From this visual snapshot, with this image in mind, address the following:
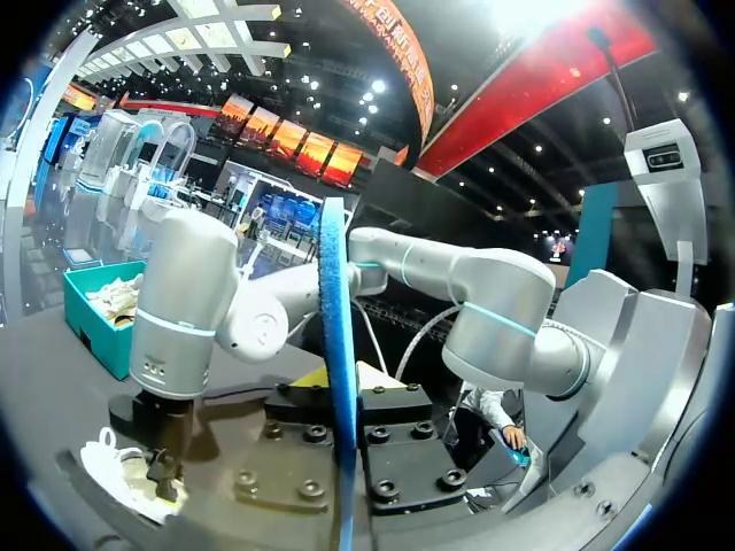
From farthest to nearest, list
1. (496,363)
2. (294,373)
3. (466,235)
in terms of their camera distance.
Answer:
(466,235) > (294,373) > (496,363)

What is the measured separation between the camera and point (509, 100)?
7.843 ft

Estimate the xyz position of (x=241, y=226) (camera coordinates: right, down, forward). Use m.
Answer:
(-2.849, -1.167, 5.341)

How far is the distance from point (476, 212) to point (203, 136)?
260.59 inches

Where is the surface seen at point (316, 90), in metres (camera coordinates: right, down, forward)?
(-1.012, -4.366, 4.465)

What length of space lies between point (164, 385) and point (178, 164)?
19.527ft

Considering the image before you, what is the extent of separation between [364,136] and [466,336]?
260.72 inches

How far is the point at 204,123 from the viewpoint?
15.200ft

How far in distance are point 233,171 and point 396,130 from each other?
4076 mm

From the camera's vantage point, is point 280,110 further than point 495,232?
Yes

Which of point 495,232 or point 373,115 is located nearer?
point 495,232

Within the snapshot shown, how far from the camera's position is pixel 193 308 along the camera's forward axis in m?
0.18

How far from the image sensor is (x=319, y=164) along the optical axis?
18.768ft

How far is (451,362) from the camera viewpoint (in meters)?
0.28

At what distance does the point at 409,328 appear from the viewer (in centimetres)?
245.3

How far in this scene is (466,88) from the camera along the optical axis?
10.096ft

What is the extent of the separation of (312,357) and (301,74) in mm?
5865

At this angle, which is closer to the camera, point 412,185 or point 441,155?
point 412,185

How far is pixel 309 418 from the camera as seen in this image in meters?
0.07

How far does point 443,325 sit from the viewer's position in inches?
99.03

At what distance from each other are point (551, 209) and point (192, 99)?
413.72 inches

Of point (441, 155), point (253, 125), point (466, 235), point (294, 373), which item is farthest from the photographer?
point (253, 125)

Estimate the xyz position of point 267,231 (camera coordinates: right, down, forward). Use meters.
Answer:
(-2.214, -1.045, 5.491)
